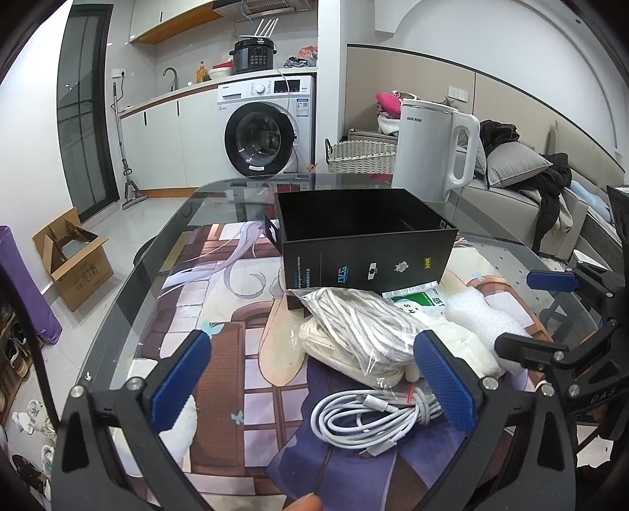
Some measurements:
**Question:** What's the distance from my viewpoint to the white kettle? Give it in mm.
**Answer:** 426 millimetres

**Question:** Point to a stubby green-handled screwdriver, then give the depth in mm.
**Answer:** Not found

